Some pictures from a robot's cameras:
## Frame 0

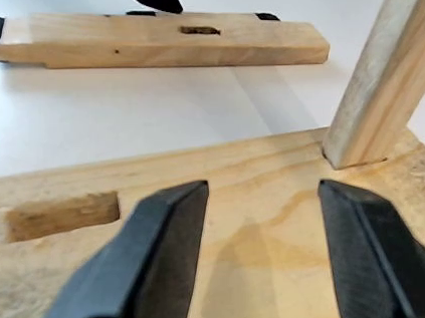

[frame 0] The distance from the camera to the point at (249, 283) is 11.4 cm.
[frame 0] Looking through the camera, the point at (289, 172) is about 15.5 cm away.
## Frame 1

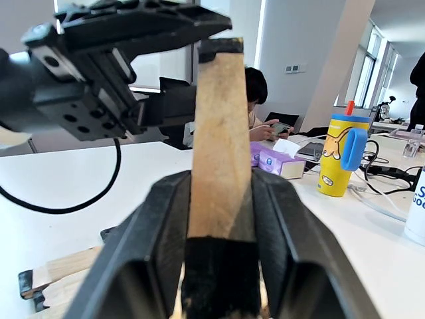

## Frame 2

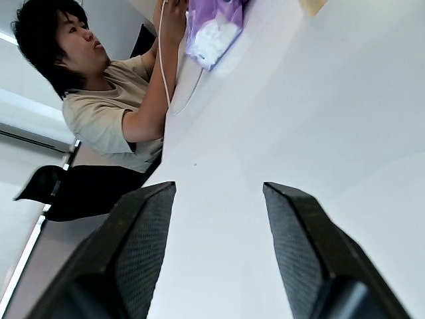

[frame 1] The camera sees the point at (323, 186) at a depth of 53.8 cm.
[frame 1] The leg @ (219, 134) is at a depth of 10.0 cm.
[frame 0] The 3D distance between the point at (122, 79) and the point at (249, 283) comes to 17.2 cm.
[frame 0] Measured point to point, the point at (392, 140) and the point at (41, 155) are 18.9 cm apart.
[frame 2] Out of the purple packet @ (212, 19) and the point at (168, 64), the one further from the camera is the point at (168, 64).
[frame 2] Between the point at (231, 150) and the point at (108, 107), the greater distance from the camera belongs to the point at (108, 107).
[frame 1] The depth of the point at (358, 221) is 41.7 cm.
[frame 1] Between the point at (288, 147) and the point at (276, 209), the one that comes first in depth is the point at (276, 209).
